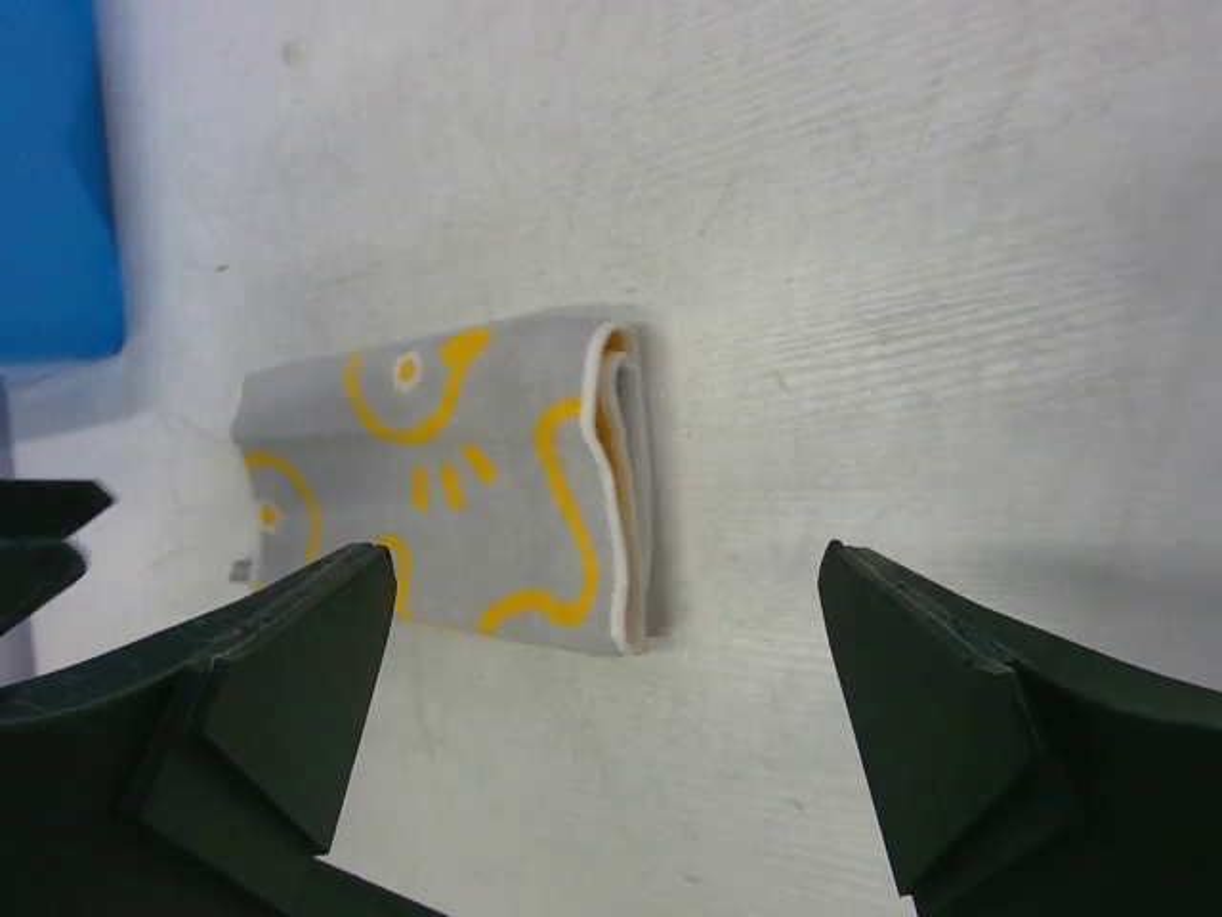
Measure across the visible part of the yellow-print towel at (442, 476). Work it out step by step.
True size ≈ 12.3 cm
Edges: (442, 337), (442, 623)
Size in the image = 623 - 337 = 286 px
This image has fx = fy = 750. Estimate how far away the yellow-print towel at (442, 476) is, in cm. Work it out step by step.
Distance = focal length * true size / size in the image = 750 * 12.3 / 286 = 32.3 cm
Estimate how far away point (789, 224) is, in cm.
23.7
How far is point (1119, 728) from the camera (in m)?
0.063
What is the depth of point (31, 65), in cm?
47.5
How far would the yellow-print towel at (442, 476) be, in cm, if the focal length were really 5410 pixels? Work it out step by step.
Distance = focal length * true size / size in the image = 5410 * 12.3 / 286 = 232.7 cm
